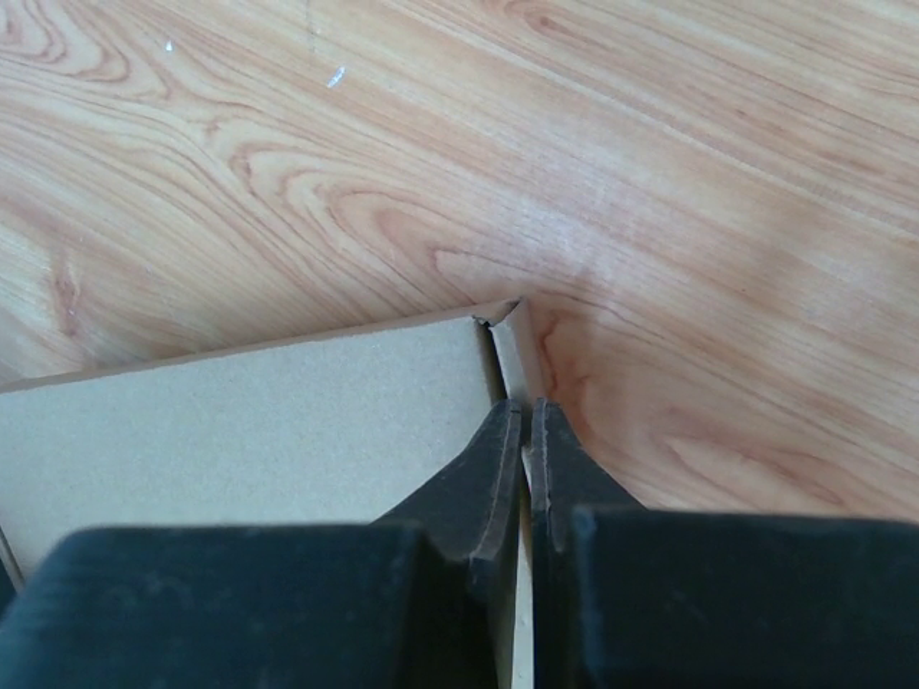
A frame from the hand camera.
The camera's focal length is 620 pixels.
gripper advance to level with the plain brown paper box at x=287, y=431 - 0.008 m
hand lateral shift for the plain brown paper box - left 0.060 m
